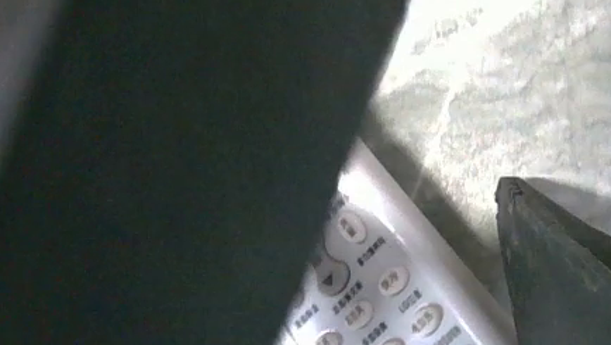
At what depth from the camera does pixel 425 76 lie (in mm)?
164

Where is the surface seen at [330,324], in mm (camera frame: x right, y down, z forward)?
(7, 39, 163)

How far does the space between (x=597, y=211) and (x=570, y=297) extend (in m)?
0.058

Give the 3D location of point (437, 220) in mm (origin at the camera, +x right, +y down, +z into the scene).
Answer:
(35, 13, 162)

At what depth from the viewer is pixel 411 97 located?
6.54 inches

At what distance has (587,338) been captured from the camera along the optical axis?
0.271 ft

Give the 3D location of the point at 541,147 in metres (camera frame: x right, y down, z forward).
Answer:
(0.058, -0.006, 0.146)

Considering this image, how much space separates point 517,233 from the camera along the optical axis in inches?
4.80

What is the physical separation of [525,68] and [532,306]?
0.064 meters

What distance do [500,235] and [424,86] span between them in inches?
1.83

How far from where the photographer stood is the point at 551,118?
5.70 inches

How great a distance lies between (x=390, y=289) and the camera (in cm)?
16.0

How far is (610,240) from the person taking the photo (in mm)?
95

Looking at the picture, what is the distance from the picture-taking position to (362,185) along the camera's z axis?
0.170 meters

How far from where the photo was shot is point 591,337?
81 millimetres

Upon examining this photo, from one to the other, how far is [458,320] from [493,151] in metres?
0.043
